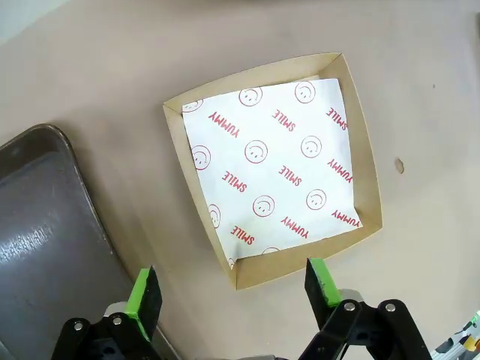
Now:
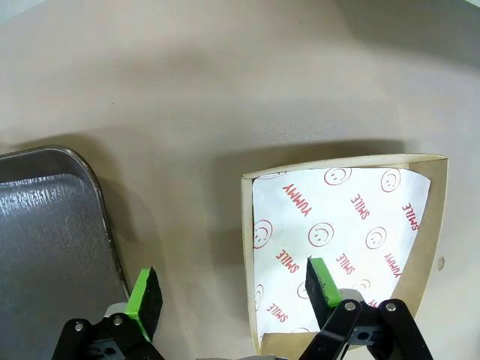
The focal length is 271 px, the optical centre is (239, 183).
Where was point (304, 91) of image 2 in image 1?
[208, 43]
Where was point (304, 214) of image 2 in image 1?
[235, 136]
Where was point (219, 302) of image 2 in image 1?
[188, 235]
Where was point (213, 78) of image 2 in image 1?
[139, 53]
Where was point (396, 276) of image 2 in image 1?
[349, 181]
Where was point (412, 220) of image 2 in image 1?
[339, 121]
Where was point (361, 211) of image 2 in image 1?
[286, 124]
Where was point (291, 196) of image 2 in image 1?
[218, 123]
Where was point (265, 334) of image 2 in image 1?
[237, 261]
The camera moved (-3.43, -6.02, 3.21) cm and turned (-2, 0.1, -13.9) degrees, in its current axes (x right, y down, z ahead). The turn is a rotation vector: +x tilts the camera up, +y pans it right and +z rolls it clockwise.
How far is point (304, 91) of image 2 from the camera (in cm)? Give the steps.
In image 1: (208, 43)
Lens distortion: too large to triangulate
Depth ≈ 14.6 cm
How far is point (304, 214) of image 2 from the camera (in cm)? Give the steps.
In image 1: (235, 136)
Lens distortion: small
Without the rotation = (235, 136) rotated by (2, -0.1, 13.9) degrees = (247, 127)
Parallax in y = 127 - 214 = -87 px
Pixels from centre = 127 - 183 = -56 px
Depth = (focal length · move down - pixels from centre · move ahead) / parallax = (271 · (-6.02) - (-56) · 3.21) / (-87) = (-1631.42 - (-179.76)) / (-87) = -1451.66 / (-87) = 16.7 cm
